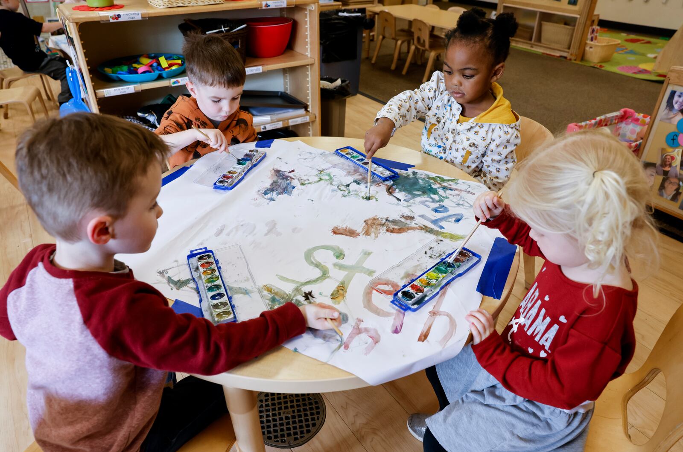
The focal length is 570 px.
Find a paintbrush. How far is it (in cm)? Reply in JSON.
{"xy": [469, 235], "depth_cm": 97.8}
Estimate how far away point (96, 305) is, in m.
0.75
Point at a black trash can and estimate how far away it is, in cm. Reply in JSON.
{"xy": [343, 44], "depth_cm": 290.6}
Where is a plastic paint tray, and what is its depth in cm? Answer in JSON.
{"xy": [420, 269], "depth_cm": 95.8}
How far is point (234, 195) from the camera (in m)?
1.14
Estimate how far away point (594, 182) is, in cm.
76.4
